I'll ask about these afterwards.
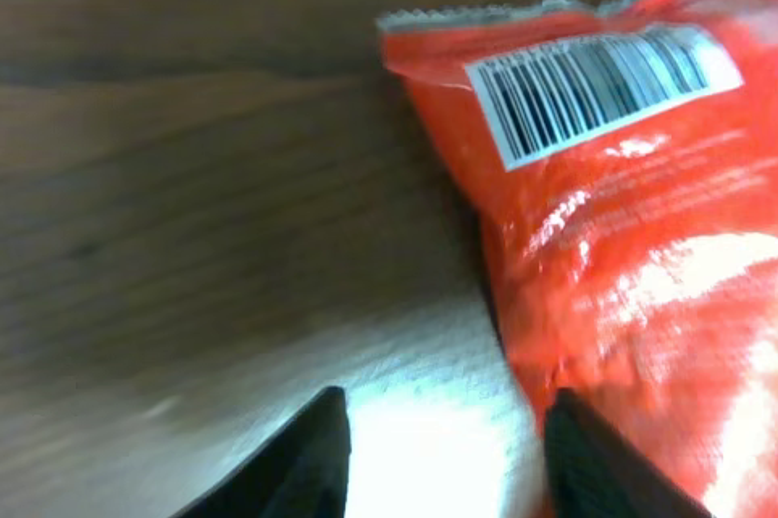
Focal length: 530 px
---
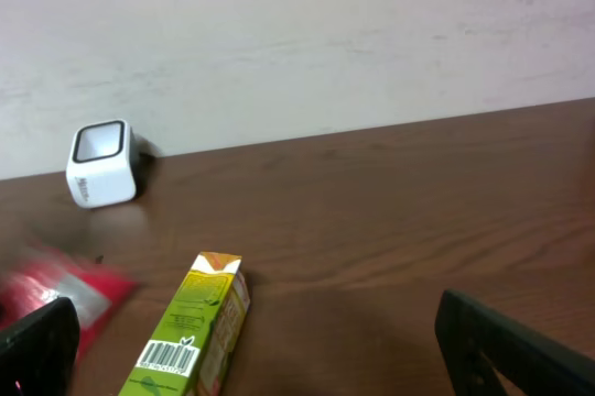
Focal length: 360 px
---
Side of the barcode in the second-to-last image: right.
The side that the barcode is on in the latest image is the left.
